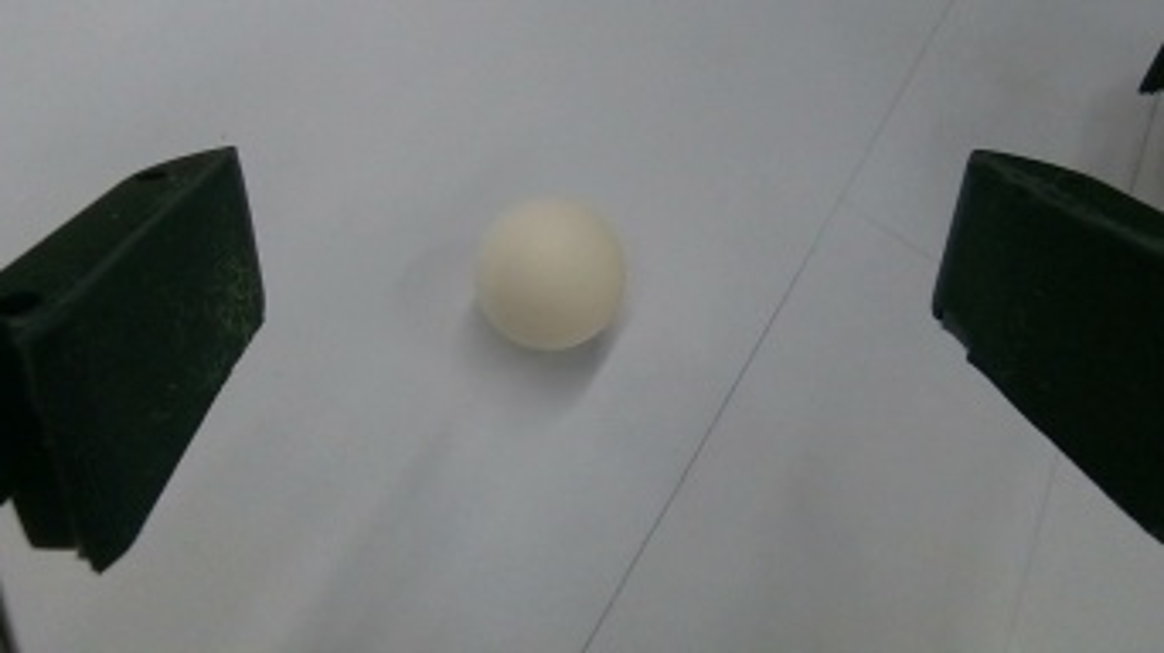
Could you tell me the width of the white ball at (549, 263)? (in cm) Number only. 3.7
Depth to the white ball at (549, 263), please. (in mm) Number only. 178
